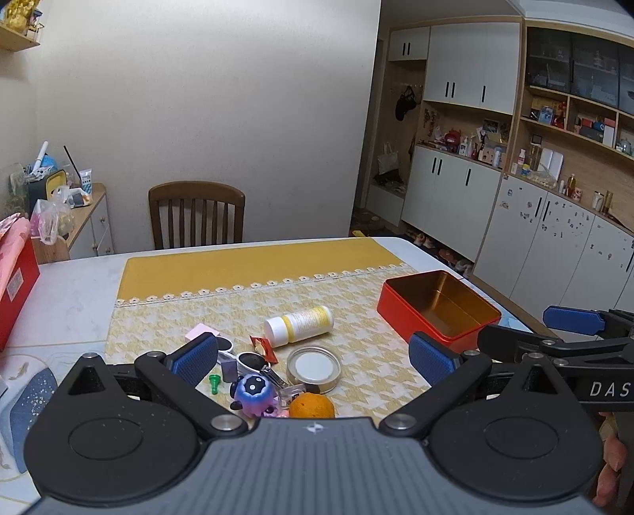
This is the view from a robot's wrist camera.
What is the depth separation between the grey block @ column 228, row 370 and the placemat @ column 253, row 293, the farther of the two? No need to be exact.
20 cm

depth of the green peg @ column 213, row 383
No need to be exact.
36 cm

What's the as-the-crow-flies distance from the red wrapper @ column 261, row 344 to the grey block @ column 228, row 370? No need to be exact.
7 cm

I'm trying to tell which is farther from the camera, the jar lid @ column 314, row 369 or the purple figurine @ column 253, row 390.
the jar lid

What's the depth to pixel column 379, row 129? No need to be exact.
310 cm

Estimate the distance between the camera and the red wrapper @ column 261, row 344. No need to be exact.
42 cm

